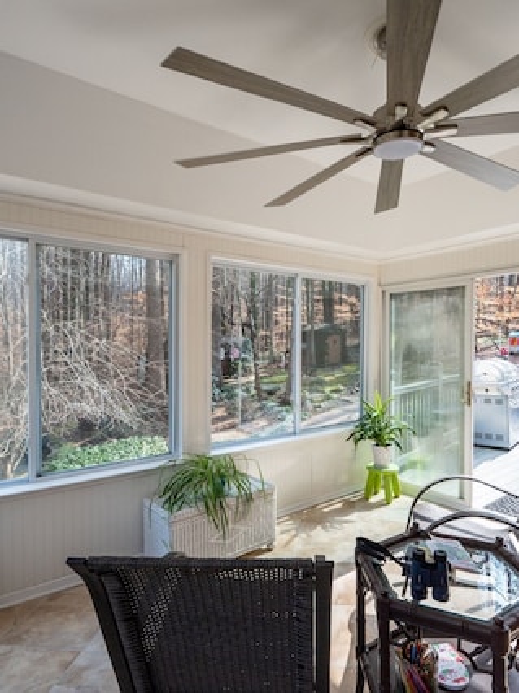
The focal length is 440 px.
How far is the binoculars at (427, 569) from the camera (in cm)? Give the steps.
Edge pixels: (421, 543), (421, 601)
Actual size ≈ 22.1 cm
Size in pixels = 601 - 543 = 58 px
Depth = focal length · actual size / size in pixels = 440 · 22.1 / 58 = 167.7 cm
